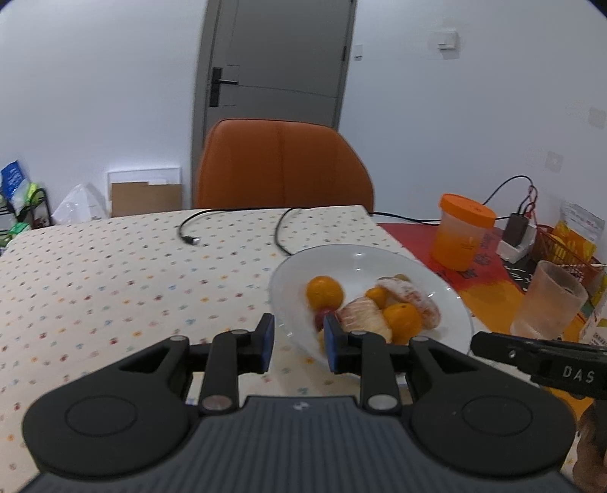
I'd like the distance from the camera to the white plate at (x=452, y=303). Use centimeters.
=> 27.6 centimeters
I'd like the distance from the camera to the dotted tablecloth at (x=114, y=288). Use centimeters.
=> 26.8 centimeters
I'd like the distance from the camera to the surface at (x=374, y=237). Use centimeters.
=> 47.4 centimeters
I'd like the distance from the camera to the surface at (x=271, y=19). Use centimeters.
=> 118.9 centimeters
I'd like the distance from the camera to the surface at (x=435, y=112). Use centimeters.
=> 92.3 centimeters
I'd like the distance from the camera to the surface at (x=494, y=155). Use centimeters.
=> 71.6 centimeters
